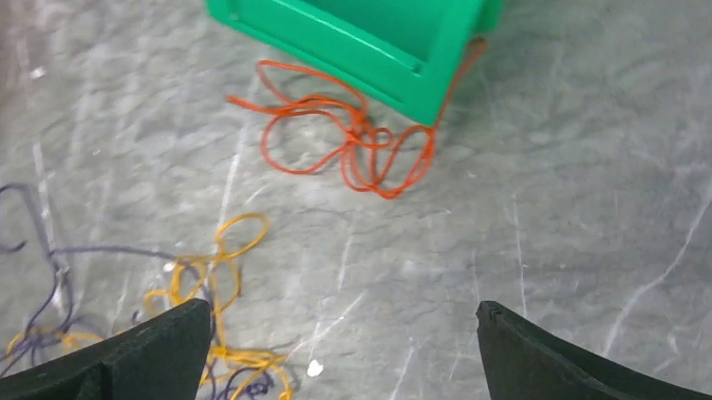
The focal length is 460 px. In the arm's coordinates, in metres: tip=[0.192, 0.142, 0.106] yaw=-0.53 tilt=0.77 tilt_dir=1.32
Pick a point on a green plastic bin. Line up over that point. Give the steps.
Green plastic bin: pixel (377, 53)
Spot straight below the gripper: (396, 261)
Offset right in the picture ~ -0.001 m
Offset up in the picture ~ 0.093 m
Picture right, in the arm's axes = (cos(yaw), sin(yaw)) = (cos(-0.53), sin(-0.53)) = (0.863, -0.506)
Picture up, in the arm's axes = (-sin(yaw), cos(yaw)) = (0.506, 0.863)
Move = offset right * picture right + offset up * picture up = -0.001 * (0.863, -0.506) + 0.093 * (0.506, 0.863) = (0.046, 0.081) m
Goal = tip + move = (0.192, 0.142) + (0.046, 0.081) = (0.238, 0.223) m
Distance to move = sqrt(0.046**2 + 0.081**2) = 0.093 m
Lined up before moving (within 0.02 m)? 0.093 >= 0.02, so no
